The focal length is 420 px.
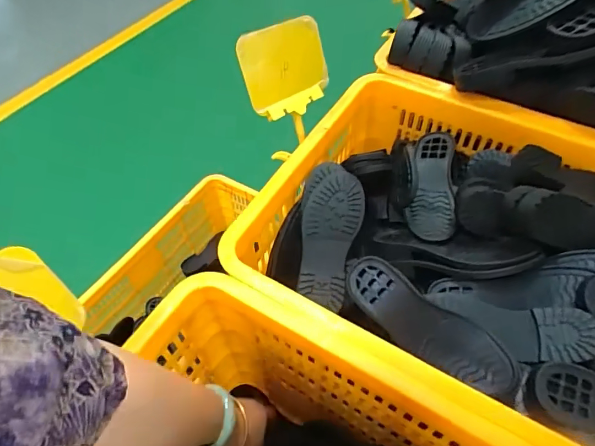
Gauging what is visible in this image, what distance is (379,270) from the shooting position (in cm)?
48.9

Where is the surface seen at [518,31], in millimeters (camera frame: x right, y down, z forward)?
(319, -277, 606)

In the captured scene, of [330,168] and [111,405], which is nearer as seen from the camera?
[111,405]

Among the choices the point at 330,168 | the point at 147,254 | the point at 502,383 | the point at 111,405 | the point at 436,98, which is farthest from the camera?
the point at 147,254

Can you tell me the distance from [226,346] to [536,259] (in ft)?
1.355

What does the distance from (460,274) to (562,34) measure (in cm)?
36.7

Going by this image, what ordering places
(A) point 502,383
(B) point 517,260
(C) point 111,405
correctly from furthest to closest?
(B) point 517,260, (A) point 502,383, (C) point 111,405

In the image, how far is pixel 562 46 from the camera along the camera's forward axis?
0.575m

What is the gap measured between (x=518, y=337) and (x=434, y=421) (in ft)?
0.552

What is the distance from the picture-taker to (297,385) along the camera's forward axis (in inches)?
22.49

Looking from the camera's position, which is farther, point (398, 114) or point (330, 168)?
point (398, 114)

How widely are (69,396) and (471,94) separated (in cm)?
62.8

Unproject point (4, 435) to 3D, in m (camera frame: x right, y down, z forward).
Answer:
(-0.145, 0.106, 0.208)

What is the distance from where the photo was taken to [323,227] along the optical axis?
0.557m

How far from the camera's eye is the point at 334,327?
0.427 metres

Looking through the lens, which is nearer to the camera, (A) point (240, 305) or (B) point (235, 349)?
(A) point (240, 305)

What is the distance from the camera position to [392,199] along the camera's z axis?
60.4 cm

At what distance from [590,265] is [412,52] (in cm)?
40.0

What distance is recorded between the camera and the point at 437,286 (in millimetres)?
523

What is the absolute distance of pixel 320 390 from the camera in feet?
1.727

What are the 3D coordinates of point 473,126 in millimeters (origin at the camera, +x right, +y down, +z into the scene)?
(272, -149, 647)

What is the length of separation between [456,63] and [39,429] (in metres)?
0.684

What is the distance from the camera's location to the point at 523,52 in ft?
1.955
